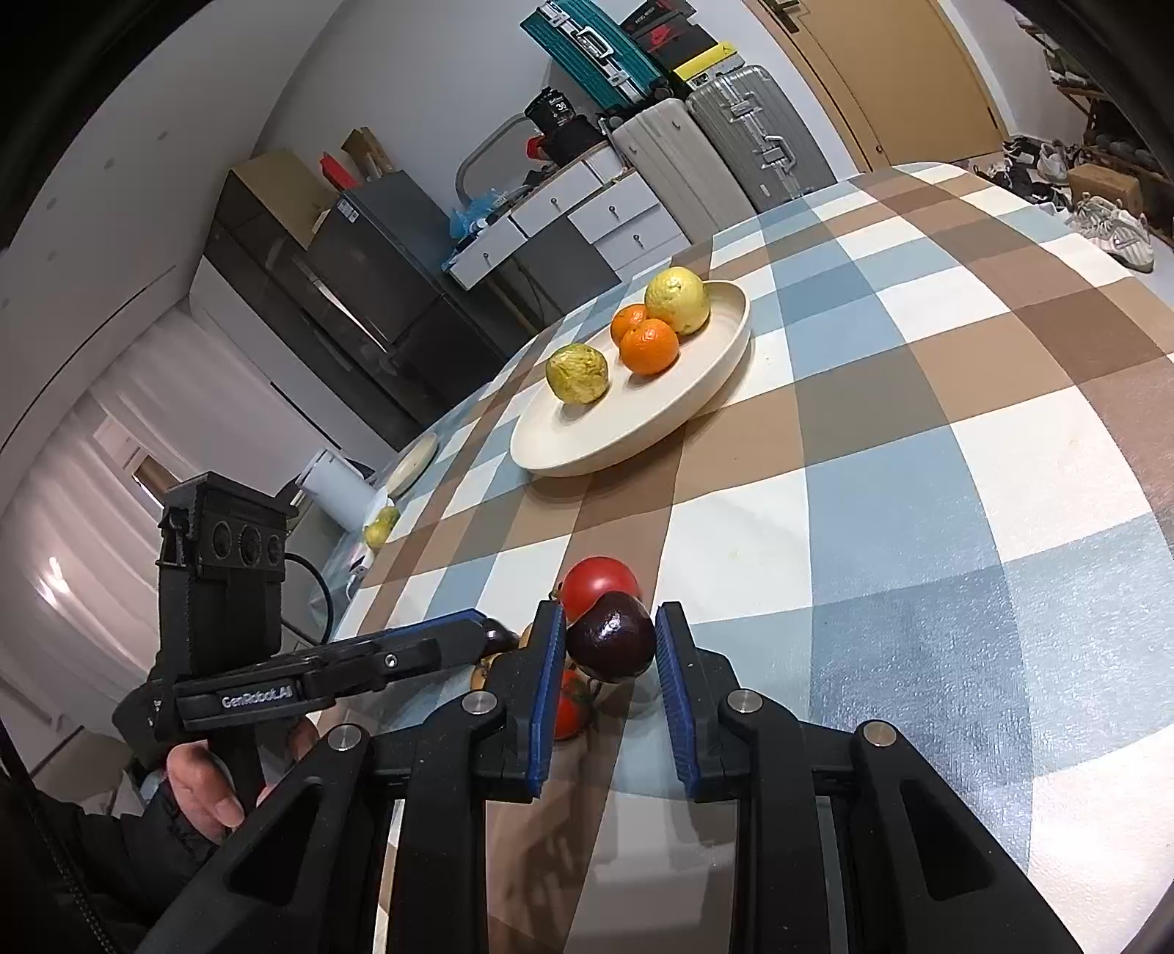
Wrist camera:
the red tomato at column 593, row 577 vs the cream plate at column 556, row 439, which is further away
cream plate
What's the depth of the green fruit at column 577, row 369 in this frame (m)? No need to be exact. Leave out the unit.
0.31
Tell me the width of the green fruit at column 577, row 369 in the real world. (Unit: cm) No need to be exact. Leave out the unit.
5
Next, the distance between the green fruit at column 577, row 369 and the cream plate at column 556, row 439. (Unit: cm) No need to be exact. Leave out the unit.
6
